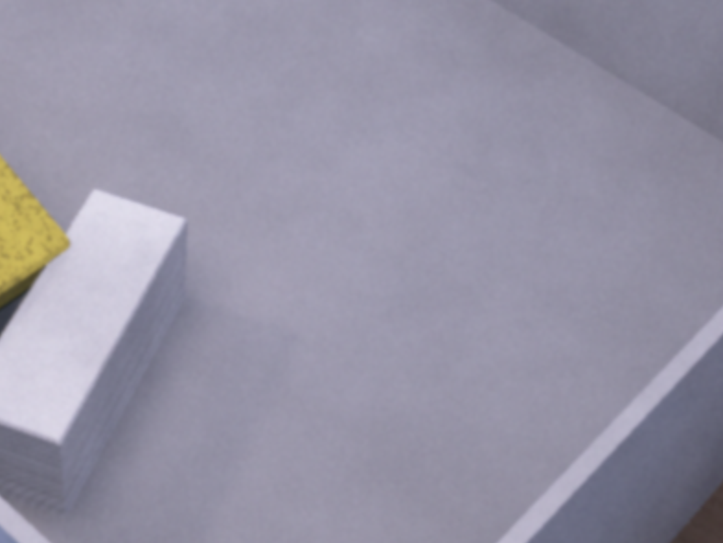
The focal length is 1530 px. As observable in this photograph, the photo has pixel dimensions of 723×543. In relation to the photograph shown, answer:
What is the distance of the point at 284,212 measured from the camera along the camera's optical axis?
60.8cm

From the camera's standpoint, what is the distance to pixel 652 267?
61.1cm

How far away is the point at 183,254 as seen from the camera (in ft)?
1.807

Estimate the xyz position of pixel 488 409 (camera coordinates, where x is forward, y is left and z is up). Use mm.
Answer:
(557, -46, -50)

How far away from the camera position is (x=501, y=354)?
1.885 ft

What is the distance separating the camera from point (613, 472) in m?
0.363

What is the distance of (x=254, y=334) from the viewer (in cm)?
56.8

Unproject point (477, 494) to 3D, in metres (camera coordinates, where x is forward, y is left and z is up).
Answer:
(0.534, -0.040, -0.077)

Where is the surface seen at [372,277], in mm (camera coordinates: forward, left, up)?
(592, -4, -2)

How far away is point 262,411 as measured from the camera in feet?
1.790

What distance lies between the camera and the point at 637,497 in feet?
1.365

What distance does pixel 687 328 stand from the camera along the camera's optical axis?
1.944 ft
